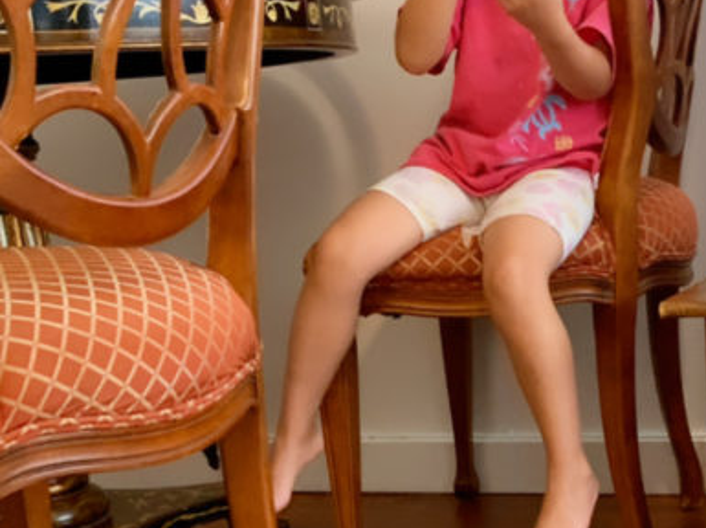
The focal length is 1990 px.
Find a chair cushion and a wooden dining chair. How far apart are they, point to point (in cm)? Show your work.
Chair cushion: at (584, 259), depth ≈ 233.9 cm
Wooden dining chair: at (624, 195), depth ≈ 233.3 cm
Difference in the image plane ≈ 8.8 cm
Depth difference = 233.9 − 233.3 = 0.6 cm
Straight-line distance = √(difference in the image plane² + depth difference²) = √(8.8² + 0.6²) = 8.8 cm
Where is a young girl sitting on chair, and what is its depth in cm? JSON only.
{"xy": [499, 107], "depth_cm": 252.4}
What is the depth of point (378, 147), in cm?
300.5
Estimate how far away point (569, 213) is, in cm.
231.9
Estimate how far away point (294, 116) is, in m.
3.03
